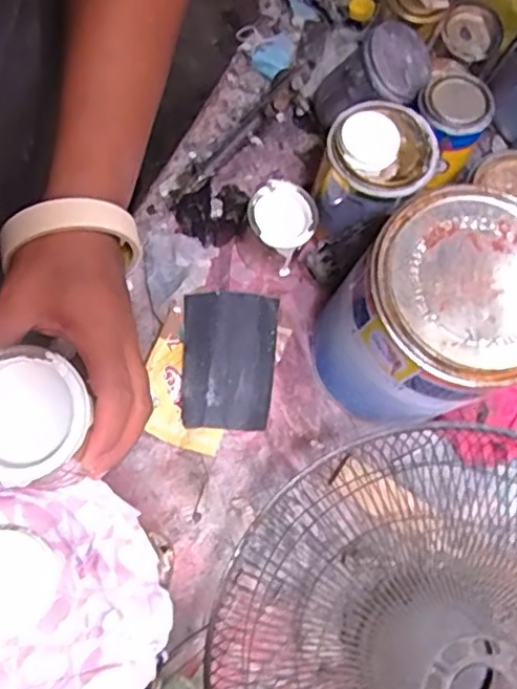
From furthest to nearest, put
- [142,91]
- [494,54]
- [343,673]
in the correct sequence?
[494,54]
[343,673]
[142,91]

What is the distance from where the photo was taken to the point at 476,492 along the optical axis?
63.8 centimetres

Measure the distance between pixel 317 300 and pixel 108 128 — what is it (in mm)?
372

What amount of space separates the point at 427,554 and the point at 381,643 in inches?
3.73

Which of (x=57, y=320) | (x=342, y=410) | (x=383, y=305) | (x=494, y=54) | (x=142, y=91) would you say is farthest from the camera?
(x=494, y=54)

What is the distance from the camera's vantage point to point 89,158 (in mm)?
377

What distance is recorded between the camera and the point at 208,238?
72.1cm

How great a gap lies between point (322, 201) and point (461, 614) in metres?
0.428

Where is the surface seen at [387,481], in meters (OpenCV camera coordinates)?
(0.126, 0.136, 0.647)

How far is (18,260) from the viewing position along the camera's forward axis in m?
0.365

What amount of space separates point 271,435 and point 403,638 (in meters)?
0.227

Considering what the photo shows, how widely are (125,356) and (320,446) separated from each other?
1.171 feet

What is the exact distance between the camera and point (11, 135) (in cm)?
38.2

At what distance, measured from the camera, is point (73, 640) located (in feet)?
1.162

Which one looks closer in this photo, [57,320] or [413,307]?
[57,320]

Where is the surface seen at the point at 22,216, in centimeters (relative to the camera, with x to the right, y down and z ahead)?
(-13.9, -7.5, 37.4)

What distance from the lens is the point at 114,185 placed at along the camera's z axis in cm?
38.5

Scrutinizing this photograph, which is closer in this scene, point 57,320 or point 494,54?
point 57,320

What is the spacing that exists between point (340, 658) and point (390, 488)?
167 millimetres

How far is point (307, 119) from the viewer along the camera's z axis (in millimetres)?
783

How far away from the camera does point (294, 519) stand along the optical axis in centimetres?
64.4

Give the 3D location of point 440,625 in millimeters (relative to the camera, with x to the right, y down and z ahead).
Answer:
(171, 265, 618)

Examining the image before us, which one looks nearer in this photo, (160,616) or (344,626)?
(160,616)
